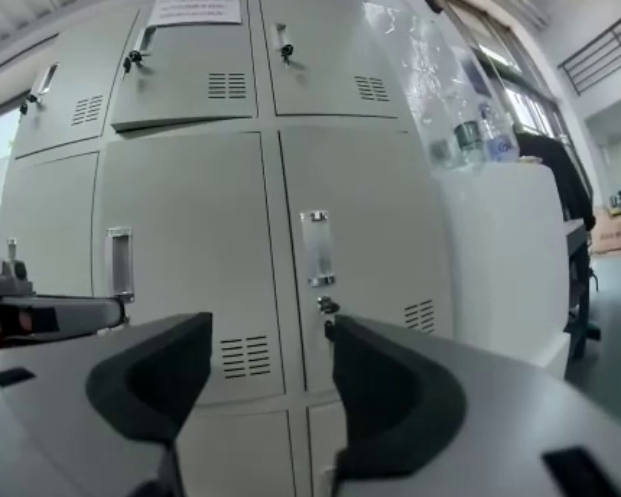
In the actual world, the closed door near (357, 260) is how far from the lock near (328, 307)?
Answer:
Straight line: 8.3 cm.
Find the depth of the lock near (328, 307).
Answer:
About 31.8 cm.
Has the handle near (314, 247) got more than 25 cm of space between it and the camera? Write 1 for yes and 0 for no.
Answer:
1
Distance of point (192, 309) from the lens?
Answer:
Looks like 27.6 cm.
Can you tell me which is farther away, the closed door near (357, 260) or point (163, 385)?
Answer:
the closed door near (357, 260)
